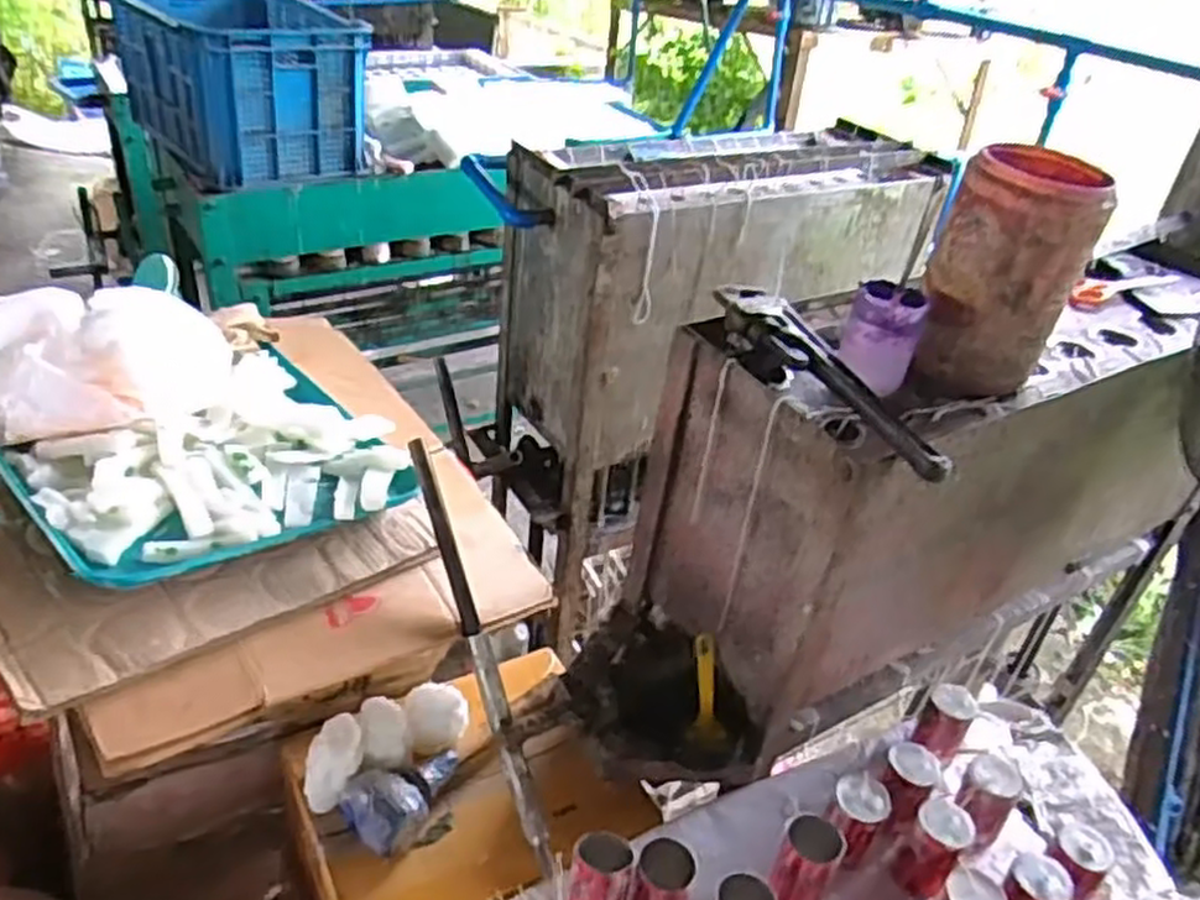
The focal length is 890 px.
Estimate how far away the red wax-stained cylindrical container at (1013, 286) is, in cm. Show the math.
Opposite edges: (1051, 149), (955, 397)
Real size: about 26.1 cm
Apparent size = sqrt((1051 - 955)^2 + (397 - 149)^2) = 266 px
Distance from the camera = focal length * real size / apparent size = 890 * 26.1 / 266 = 87.3 cm
